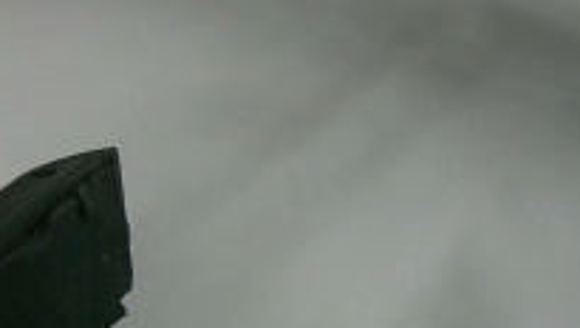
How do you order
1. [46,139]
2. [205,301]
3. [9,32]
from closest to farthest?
[205,301] < [46,139] < [9,32]

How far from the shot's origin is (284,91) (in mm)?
195

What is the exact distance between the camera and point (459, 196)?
7.06 inches

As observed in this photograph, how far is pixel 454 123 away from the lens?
198 millimetres

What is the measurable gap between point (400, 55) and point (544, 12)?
0.08 m

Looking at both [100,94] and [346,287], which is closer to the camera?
[346,287]

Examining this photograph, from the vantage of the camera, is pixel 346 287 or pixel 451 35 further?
pixel 451 35

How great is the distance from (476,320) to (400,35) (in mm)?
112

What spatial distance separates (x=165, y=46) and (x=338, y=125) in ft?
0.20

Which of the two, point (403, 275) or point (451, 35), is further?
point (451, 35)

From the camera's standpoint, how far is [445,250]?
166mm

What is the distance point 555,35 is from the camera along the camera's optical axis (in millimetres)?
241

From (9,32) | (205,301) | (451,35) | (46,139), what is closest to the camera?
(205,301)

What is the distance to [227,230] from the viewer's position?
16.0 cm

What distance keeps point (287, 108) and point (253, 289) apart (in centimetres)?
6.2

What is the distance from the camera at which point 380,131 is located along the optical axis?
0.626 ft

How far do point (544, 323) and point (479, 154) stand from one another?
58 mm

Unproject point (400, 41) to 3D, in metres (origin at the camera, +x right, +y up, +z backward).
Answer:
(0.041, 0.045, -0.221)

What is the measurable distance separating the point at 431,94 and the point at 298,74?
0.05m

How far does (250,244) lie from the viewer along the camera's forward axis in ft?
0.52

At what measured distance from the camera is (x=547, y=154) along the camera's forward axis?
0.646 ft

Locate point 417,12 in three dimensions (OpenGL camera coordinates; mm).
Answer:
(50, 59, -233)

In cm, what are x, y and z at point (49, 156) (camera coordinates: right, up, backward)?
(-6.1, 0.2, -16.6)
